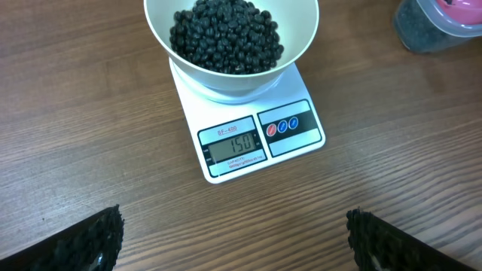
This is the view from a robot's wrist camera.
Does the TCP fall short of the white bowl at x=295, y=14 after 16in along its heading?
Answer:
no
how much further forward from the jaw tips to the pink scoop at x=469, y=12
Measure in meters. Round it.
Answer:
0.27m
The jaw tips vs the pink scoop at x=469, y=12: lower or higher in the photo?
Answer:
lower
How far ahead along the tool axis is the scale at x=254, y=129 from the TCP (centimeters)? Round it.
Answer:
19cm
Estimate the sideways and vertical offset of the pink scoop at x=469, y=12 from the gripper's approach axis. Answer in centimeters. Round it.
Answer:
28cm to the right and 8cm up
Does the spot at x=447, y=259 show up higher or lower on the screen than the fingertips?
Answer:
lower
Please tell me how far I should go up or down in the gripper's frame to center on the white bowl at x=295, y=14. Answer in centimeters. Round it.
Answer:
7cm up
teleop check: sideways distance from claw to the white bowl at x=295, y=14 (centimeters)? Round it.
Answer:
6cm to the right
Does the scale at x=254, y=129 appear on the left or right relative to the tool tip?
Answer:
right
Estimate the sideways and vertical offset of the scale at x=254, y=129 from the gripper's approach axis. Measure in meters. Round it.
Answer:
0.02m to the right and 0.05m down
